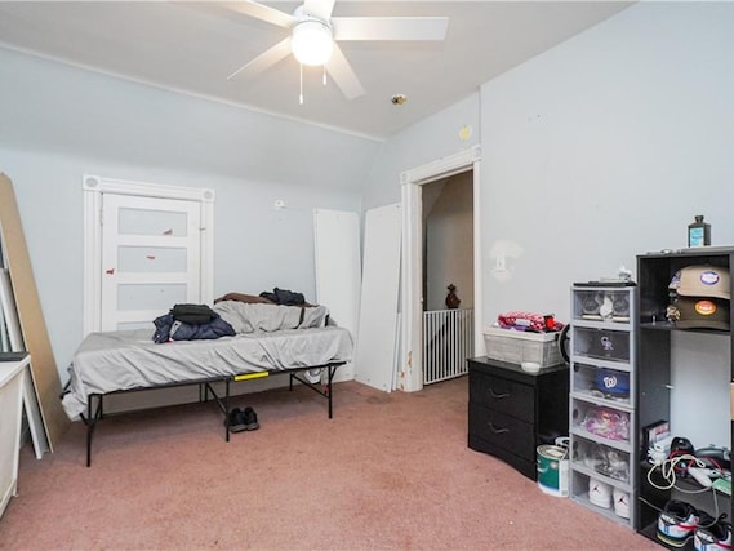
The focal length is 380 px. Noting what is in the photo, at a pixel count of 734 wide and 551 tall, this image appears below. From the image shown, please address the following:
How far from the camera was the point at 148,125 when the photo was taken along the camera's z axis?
321cm

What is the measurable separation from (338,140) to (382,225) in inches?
40.8

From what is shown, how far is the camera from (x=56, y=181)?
9.99ft

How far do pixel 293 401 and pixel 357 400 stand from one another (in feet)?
2.03

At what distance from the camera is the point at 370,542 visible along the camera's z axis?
5.64 ft

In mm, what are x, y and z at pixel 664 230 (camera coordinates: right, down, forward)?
(1605, -244, 2141)

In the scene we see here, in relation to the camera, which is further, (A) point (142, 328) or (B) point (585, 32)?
(A) point (142, 328)

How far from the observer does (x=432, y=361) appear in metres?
4.32

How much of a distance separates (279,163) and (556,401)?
10.8 feet

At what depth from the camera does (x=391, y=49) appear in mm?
2592

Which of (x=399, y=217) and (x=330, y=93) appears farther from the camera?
(x=399, y=217)

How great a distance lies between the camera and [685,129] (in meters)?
2.07

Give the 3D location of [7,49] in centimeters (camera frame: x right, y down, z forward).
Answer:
(-244, -153, 248)

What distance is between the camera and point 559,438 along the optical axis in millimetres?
2384

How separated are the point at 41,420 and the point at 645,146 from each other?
13.5 feet

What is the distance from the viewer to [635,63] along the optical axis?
2259mm

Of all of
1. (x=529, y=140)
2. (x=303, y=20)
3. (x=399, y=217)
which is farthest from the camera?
(x=399, y=217)

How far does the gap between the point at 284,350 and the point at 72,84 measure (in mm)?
2564

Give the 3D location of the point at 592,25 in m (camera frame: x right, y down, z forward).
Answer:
(1.38, -1.54, 2.42)

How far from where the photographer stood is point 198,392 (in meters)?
3.61

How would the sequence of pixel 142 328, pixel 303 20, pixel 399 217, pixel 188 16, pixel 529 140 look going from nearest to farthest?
pixel 303 20 < pixel 188 16 < pixel 529 140 < pixel 142 328 < pixel 399 217

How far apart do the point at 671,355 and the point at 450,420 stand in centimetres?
163

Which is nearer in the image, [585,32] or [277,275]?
[585,32]
